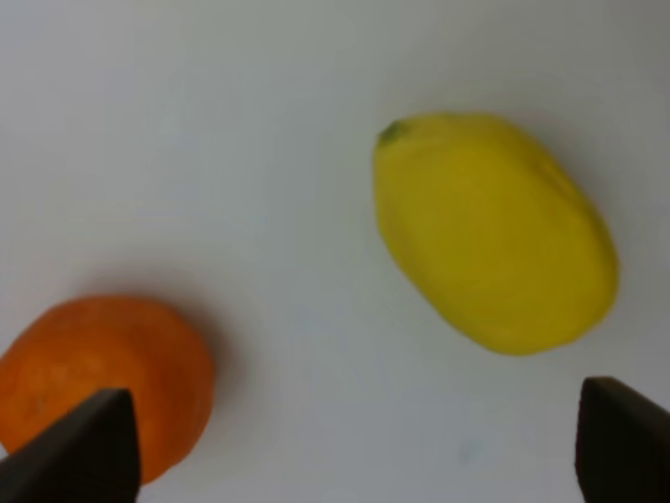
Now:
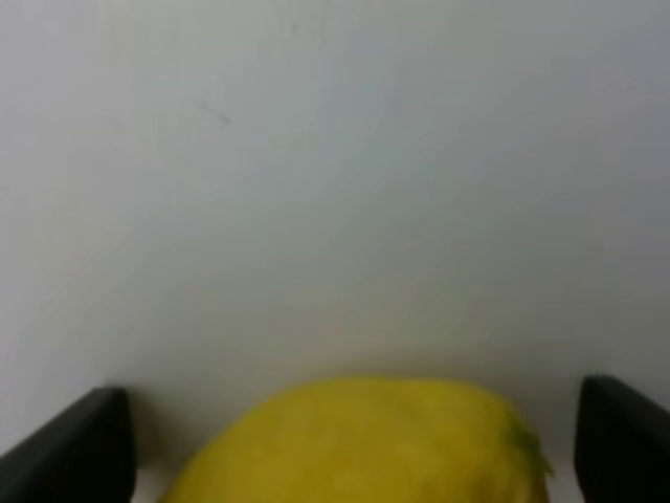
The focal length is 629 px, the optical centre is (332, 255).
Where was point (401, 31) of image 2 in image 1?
out of view
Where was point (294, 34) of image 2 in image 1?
out of view
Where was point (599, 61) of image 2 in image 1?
out of view
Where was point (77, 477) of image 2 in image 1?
on the gripper
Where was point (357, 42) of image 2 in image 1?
out of view
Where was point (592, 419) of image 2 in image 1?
on the gripper
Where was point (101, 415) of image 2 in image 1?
on the gripper
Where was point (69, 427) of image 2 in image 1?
on the gripper
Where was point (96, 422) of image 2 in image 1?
on the gripper
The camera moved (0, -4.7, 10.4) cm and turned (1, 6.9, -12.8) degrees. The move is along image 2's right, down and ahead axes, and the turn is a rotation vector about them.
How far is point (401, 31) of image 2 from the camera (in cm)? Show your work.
Match in image 1: out of view, so can't triangulate
Depth by eye ≈ 10.2 cm
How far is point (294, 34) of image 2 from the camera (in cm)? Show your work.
Match in image 1: out of view, so can't triangulate
Depth by eye ≈ 10.3 cm
